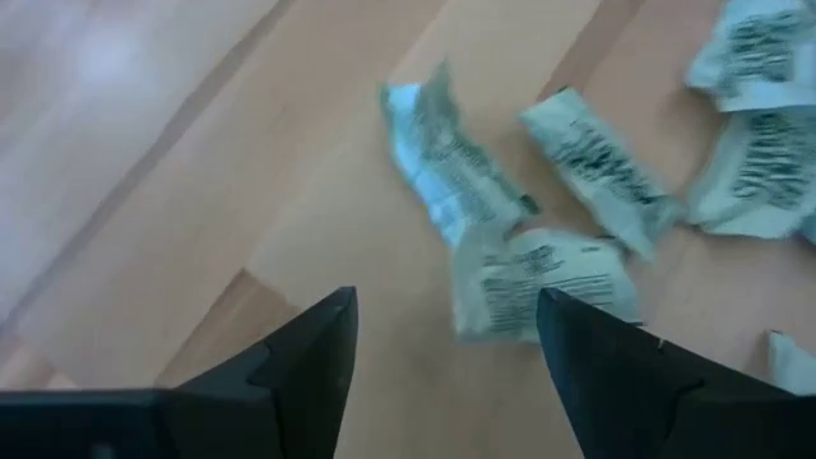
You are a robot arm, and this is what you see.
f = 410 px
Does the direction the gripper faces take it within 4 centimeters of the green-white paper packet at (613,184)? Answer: No
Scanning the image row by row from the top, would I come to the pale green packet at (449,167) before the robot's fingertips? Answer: Yes
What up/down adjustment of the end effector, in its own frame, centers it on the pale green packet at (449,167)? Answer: Up by 3.3 centimeters
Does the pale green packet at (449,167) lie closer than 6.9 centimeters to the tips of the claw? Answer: Yes
